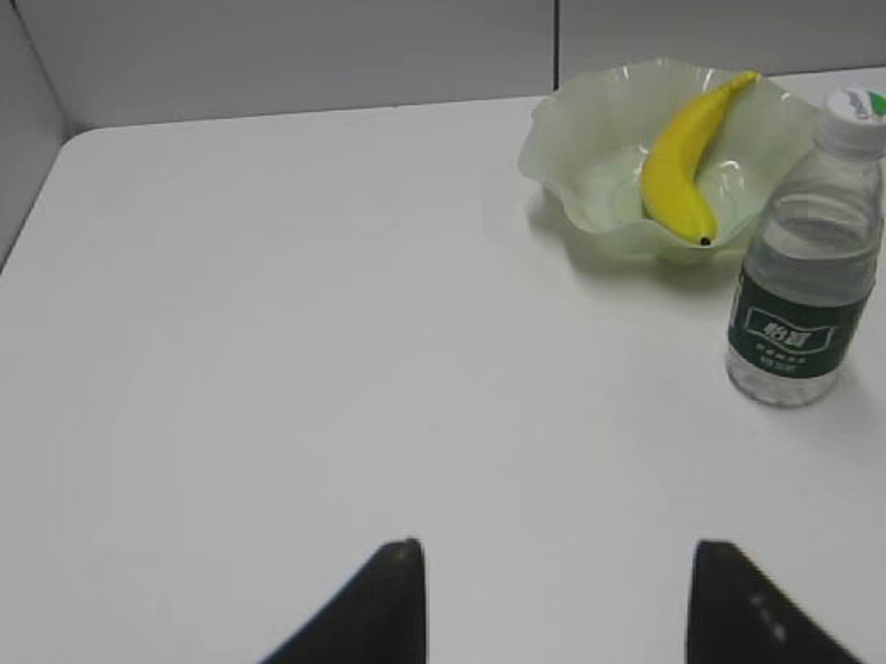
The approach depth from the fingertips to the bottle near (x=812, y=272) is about 28.7cm.
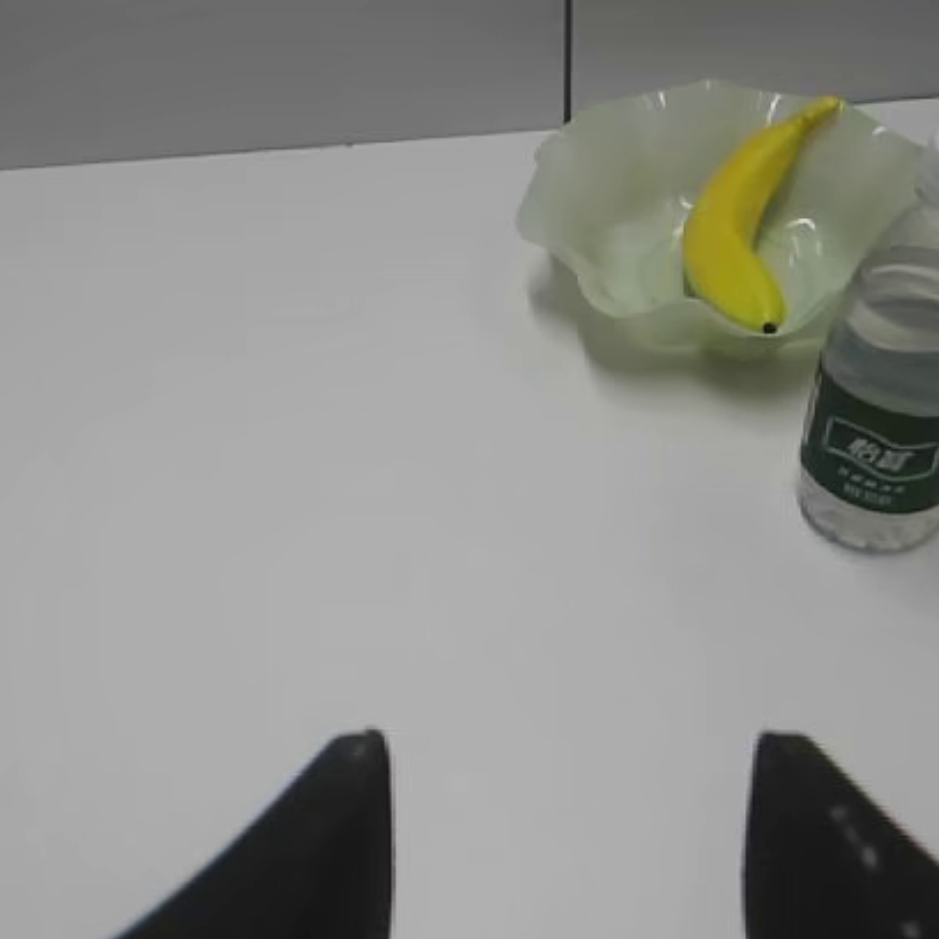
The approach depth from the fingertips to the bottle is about 28.8cm.
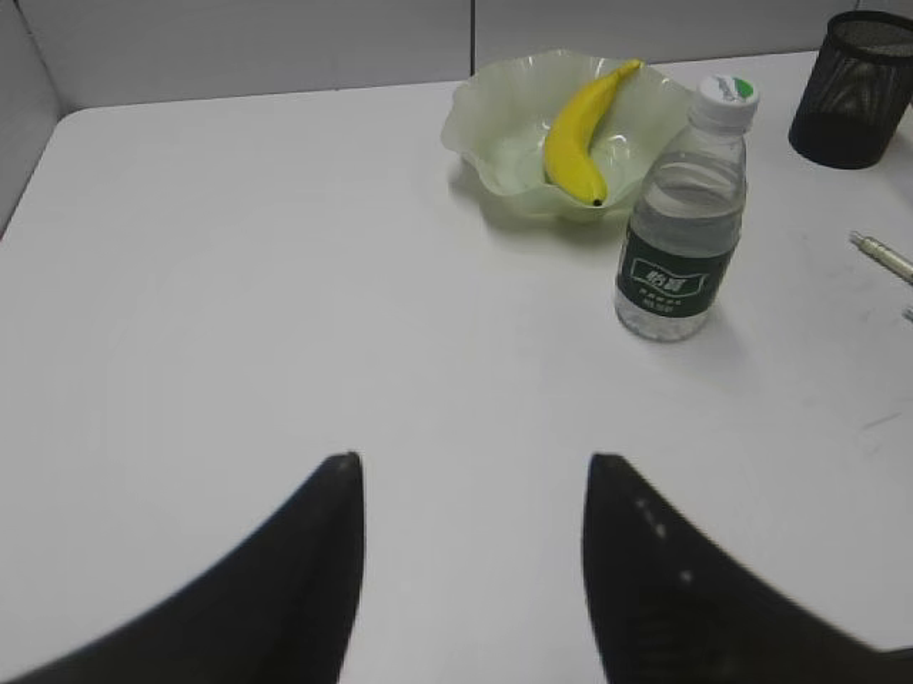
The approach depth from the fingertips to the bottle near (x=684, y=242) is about 29.1cm.
